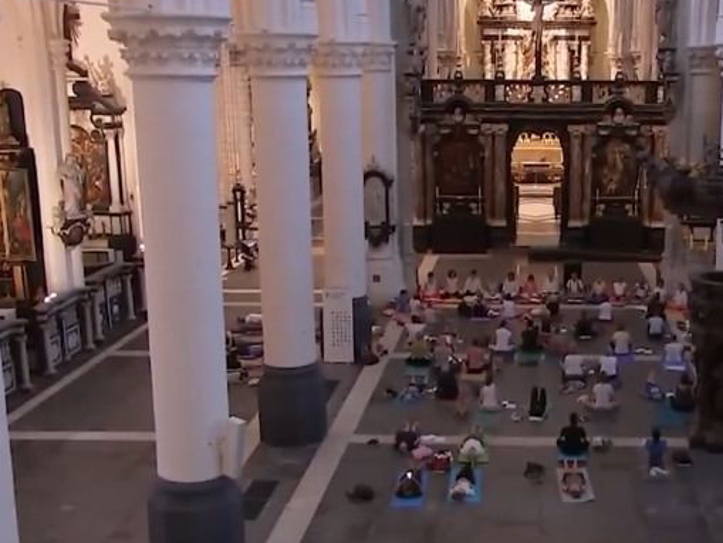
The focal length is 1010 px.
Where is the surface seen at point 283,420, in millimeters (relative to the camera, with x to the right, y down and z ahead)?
(-970, 1853, 12728)

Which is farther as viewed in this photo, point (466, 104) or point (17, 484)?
point (466, 104)

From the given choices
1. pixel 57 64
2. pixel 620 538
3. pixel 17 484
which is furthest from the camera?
pixel 57 64

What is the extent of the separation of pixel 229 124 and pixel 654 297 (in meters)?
13.2

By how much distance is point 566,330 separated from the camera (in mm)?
18238

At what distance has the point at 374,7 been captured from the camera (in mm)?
18793

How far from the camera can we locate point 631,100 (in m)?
25.2

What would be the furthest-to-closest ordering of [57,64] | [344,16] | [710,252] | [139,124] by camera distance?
1. [710,252]
2. [57,64]
3. [344,16]
4. [139,124]

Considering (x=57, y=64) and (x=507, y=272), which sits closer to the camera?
(x=57, y=64)

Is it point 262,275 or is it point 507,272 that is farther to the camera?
point 507,272

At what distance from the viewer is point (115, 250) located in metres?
21.3

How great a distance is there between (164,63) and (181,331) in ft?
7.25

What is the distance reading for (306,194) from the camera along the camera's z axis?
12027mm

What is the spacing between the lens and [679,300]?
753 inches

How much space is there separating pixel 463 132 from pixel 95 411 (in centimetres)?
1442

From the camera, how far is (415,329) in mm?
18004

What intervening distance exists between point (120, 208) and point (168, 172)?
15.1 metres

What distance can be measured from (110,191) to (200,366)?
48.5 ft

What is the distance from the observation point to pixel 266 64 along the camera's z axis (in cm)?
1144

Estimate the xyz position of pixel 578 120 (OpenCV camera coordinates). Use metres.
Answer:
(5.56, -3.87, 25.69)

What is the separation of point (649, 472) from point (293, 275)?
15.7ft

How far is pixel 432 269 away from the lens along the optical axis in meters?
24.3

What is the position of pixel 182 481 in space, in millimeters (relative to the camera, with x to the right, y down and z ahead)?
(-1540, 1808, 8848)
